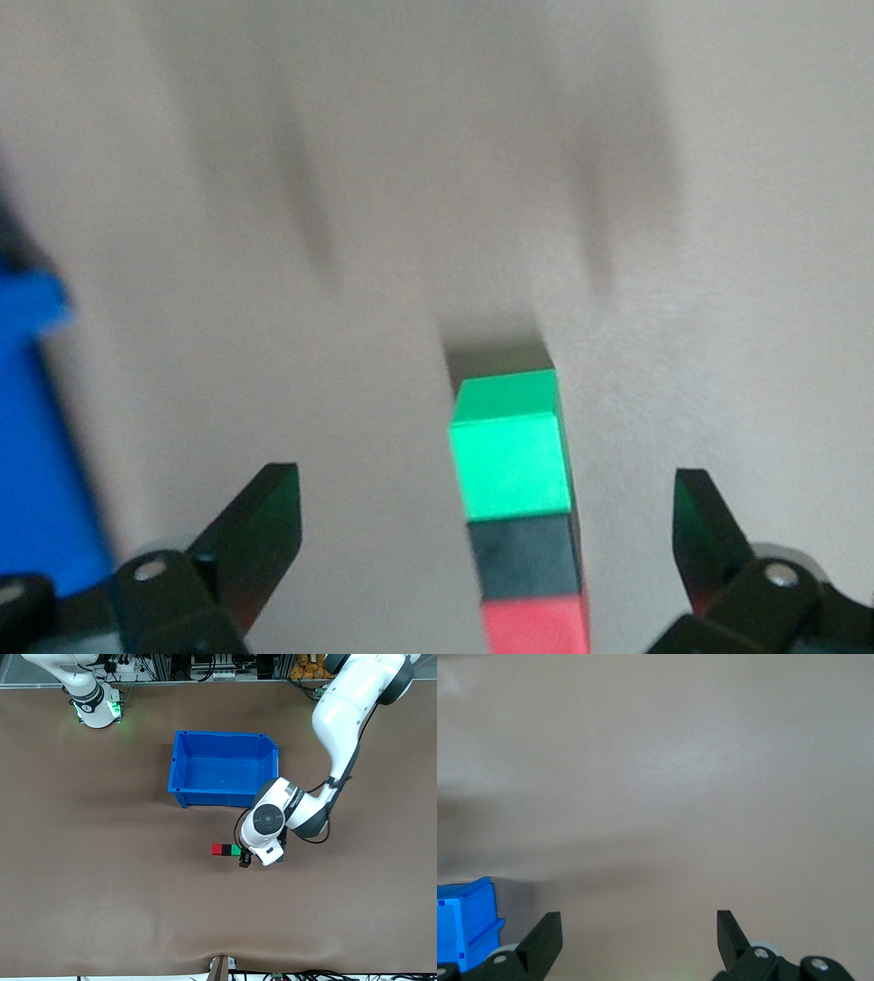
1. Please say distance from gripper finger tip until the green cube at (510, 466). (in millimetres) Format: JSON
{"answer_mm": 12}
